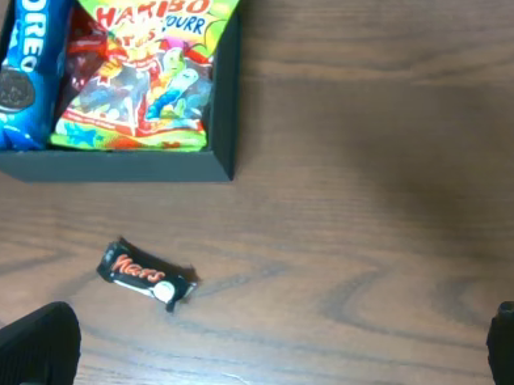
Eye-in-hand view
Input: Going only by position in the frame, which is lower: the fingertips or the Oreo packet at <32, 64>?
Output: the fingertips
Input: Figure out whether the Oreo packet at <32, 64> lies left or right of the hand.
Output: left
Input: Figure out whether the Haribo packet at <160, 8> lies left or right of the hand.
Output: left
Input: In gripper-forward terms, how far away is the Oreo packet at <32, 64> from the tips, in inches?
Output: 11 inches
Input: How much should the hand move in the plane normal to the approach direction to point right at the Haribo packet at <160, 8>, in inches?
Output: left 4 inches / up 2 inches
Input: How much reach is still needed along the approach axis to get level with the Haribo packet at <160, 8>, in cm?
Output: 31 centimeters
